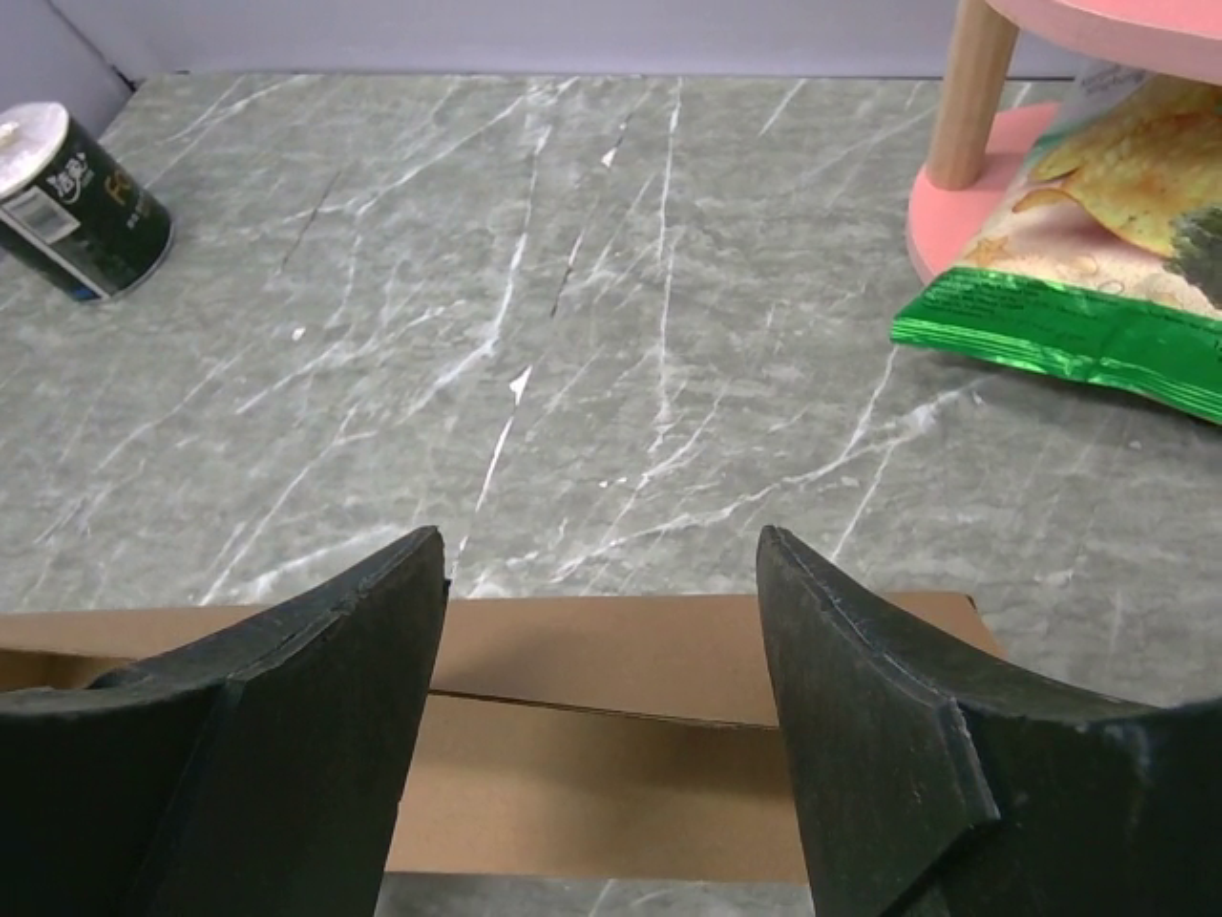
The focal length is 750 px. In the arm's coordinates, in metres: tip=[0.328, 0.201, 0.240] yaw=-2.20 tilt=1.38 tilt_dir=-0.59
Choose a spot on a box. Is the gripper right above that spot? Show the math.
Box: pixel (600, 740)
Going straight down, the gripper lands at: (724, 728)
Gap right in the image ≈ -0.013 m
Gap up in the image ≈ -0.029 m
Image right, in the arm's axes = (cos(yaw), sin(yaw)) = (cos(-2.20), sin(-2.20)) = (-0.589, -0.808)
Image up, in the arm's axes = (-sin(yaw), cos(yaw)) = (0.808, -0.589)
Move = gap right * image right + gap up * image up = -0.013 * (-0.589, -0.808) + (-0.029) * (0.808, -0.589) = (-0.016, 0.028) m
Target = tip + move = (0.328, 0.201) + (-0.016, 0.028) = (0.312, 0.229) m
Distance to move = sqrt((-0.016)^2 + 0.028^2) = 0.032 m
Lined up (within 0.02 m)? 0.032 >= 0.02, so no
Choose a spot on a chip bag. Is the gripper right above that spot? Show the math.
Chip bag: pixel (1089, 281)
Going straight down, the gripper lands at: (724, 728)
Gap right in the image ≈ 0.176 m
Gap up in the image ≈ 0.164 m
Image right, in the arm's axes = (cos(yaw), sin(yaw)) = (cos(-2.20), sin(-2.20)) = (-0.589, -0.808)
Image up, in the arm's axes = (-sin(yaw), cos(yaw)) = (0.808, -0.589)
Move = gap right * image right + gap up * image up = 0.176 * (-0.589, -0.808) + 0.164 * (0.808, -0.589) = (0.029, -0.239) m
Target = tip + move = (0.328, 0.201) + (0.029, -0.239) = (0.357, -0.038) m
Distance to move = sqrt(0.029^2 + (-0.239)^2) = 0.241 m
Lined up (within 0.02 m)? 0.241 >= 0.02, so no
